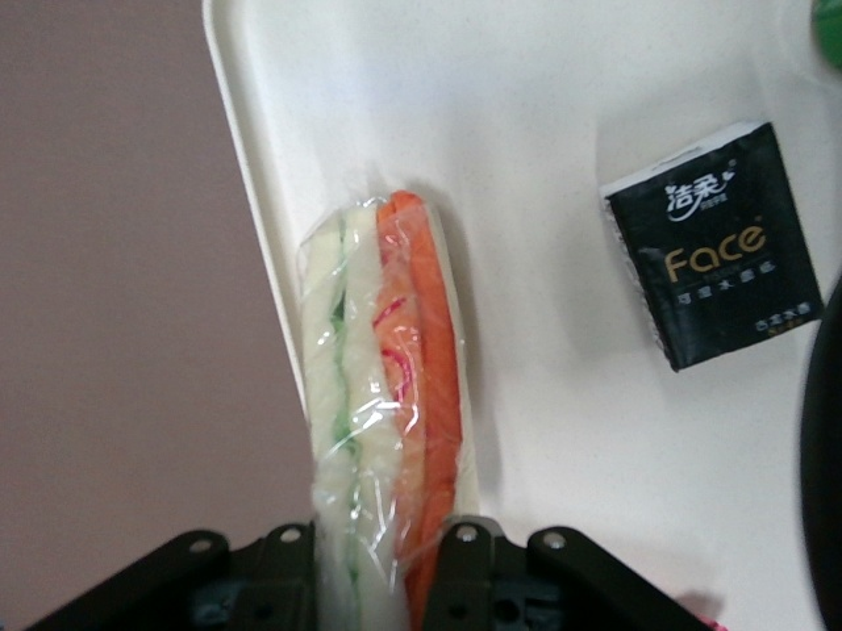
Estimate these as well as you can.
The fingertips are 8 centimeters off the tabletop.
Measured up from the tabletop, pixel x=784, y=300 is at 3 centimeters.
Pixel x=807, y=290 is 3 centimeters above the tabletop.
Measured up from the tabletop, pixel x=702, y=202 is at 3 centimeters.
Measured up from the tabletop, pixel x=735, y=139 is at 3 centimeters.
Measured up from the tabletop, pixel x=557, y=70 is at 0 centimeters.
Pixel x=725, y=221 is 3 centimeters above the tabletop.
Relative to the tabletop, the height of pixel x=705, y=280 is 3 centimeters.
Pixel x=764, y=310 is 3 centimeters above the tabletop.
